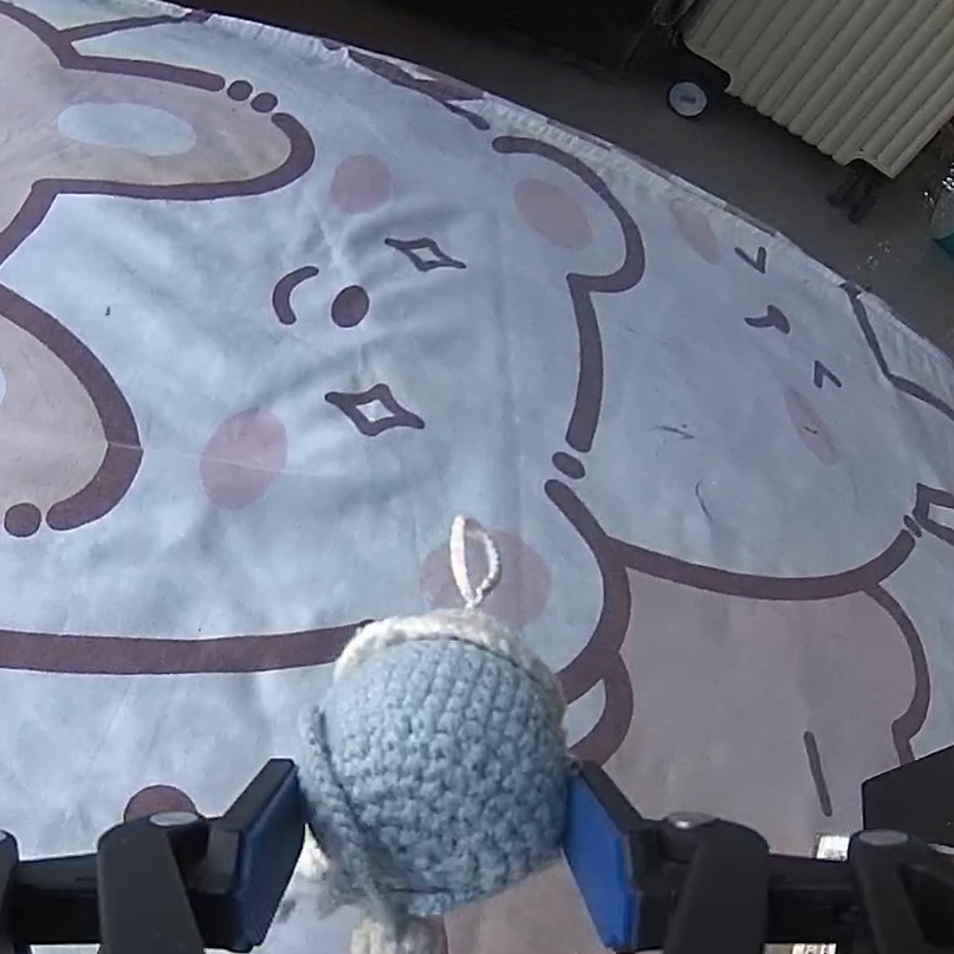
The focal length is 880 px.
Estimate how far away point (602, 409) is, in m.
0.374
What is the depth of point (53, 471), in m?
0.267
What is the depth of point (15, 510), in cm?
25.7
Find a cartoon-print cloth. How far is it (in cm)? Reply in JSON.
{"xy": [104, 367], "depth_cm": 29.2}
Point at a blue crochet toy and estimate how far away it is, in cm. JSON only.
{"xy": [433, 767], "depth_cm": 13.2}
